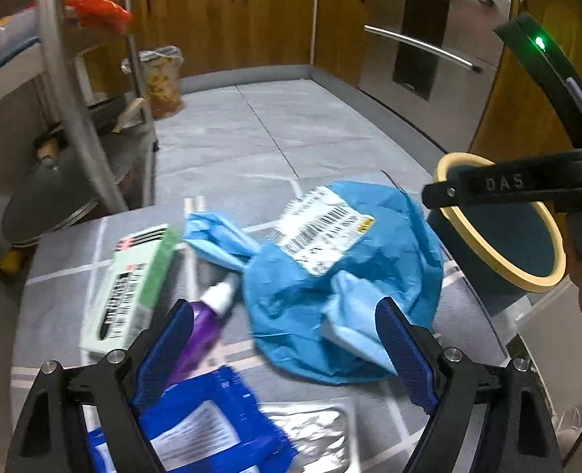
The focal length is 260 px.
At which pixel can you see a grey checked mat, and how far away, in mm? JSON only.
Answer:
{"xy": [73, 330], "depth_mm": 178}

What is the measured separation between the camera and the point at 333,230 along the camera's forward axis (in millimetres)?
204

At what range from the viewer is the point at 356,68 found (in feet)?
3.07

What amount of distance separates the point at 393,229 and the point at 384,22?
3.056ft

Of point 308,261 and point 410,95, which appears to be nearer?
point 308,261

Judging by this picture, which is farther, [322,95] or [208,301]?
[322,95]

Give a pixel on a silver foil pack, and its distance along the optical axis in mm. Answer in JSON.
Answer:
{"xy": [320, 436], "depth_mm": 145}

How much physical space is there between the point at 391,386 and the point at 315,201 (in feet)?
0.56

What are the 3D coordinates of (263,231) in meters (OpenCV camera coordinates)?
(-0.029, -0.006, 0.273)

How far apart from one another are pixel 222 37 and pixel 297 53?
0.43 metres

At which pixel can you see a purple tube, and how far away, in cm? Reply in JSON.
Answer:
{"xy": [204, 330], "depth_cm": 18.4}

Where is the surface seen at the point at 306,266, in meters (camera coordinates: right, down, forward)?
(0.011, 0.021, 0.187)

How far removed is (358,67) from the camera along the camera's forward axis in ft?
3.03

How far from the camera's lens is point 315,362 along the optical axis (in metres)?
0.17

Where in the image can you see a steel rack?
[73,104]

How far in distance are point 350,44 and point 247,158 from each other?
0.74 m

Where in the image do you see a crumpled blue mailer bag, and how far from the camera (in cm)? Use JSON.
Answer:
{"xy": [341, 278], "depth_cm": 17.5}

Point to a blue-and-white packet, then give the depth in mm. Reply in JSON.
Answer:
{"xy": [200, 436], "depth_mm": 118}

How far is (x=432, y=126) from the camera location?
27.19 inches

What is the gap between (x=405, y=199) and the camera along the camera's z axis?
23.3 cm

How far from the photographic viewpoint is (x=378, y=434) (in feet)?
0.48

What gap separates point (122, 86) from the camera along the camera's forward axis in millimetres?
976

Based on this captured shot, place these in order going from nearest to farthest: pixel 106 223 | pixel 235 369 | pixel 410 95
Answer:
pixel 235 369 → pixel 106 223 → pixel 410 95
